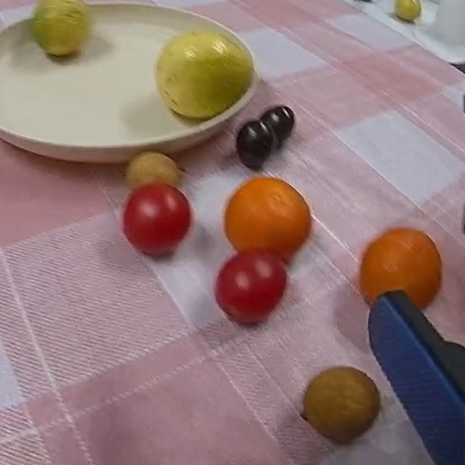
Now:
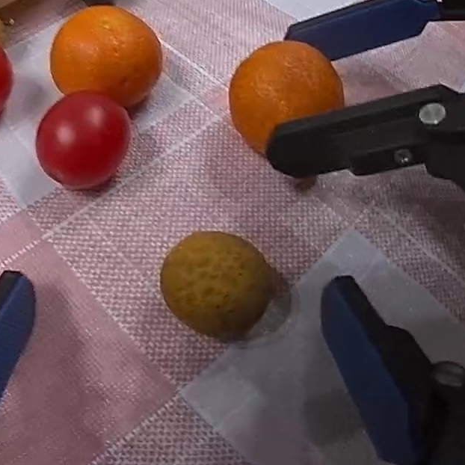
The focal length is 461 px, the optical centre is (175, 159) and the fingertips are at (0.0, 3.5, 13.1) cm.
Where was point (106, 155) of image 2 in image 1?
[269, 301]
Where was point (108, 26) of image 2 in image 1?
[278, 198]
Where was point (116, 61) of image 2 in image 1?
[282, 228]
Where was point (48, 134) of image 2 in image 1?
[228, 279]
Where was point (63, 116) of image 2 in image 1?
[241, 268]
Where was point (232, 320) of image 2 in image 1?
[352, 428]
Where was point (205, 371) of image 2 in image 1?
[321, 463]
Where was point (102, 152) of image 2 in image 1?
[267, 298]
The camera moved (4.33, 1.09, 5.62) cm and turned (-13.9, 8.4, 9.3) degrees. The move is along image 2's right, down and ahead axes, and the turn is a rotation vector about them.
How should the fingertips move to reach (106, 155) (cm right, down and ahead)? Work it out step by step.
In image 1: (269, 301)
Lens distortion: too large to triangulate
Depth ~ 15.6 cm
Right of the camera = (x - centre x) * depth / focal length = (106 - 175) * 15.6 / 461 = -2.3 cm
Down from the camera = (y - centre y) * depth / focal length = (155 - 159) * 15.6 / 461 = -0.1 cm
Offset = (right, down, depth) - fingertips = (-2.3, -0.1, 15.6) - (0.0, 3.5, 13.1) = (-2.3, -3.6, 2.5) cm
Between the fingers? no
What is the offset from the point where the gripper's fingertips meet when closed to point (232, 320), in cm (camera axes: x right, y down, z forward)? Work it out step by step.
In image 1: (352, 428)
Lens distortion: too large to triangulate
Depth ~ 12.3 cm
Right of the camera ~ 1.6 cm
Down from the camera ~ 4.5 cm
Offset = (right, down, depth) - fingertips = (1.6, 4.5, 12.3) - (0.0, 3.5, 13.1) = (1.6, 1.0, -0.8) cm
Between the fingers? yes
